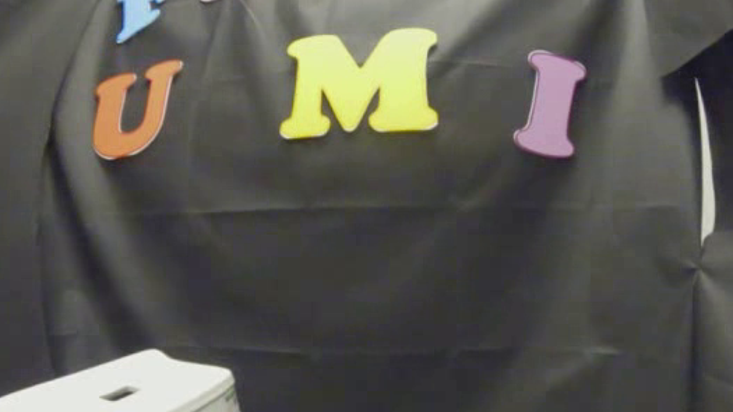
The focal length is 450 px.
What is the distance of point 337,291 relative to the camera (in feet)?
3.523

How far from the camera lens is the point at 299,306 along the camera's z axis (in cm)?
109.1

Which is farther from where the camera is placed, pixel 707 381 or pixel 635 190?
pixel 635 190

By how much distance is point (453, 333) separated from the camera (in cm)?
100.7

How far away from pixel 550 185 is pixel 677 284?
0.398m

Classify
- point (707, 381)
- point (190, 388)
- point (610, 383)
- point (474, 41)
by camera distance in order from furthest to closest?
point (474, 41), point (610, 383), point (707, 381), point (190, 388)

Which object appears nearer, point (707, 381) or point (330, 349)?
point (707, 381)

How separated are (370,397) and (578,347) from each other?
53.9 centimetres

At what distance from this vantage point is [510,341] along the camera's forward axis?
0.978 m

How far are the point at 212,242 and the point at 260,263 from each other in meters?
0.156

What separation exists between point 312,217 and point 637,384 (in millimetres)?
907

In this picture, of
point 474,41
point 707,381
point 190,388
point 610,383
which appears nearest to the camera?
point 190,388

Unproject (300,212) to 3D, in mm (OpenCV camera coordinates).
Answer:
(-161, 15, 1101)

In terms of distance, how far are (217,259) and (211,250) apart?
31 mm

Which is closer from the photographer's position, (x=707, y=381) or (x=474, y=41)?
(x=707, y=381)

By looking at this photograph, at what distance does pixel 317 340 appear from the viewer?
107.6 centimetres

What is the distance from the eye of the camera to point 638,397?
807 millimetres

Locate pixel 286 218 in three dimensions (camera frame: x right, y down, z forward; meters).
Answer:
(-0.198, 0.030, 1.109)

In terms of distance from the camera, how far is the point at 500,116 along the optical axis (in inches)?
40.50

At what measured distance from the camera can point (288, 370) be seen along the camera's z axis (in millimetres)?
1086

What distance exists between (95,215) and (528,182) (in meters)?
1.217

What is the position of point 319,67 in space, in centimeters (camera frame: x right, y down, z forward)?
(-13.9, -41.7, 112.5)

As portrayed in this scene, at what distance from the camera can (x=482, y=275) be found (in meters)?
1.006
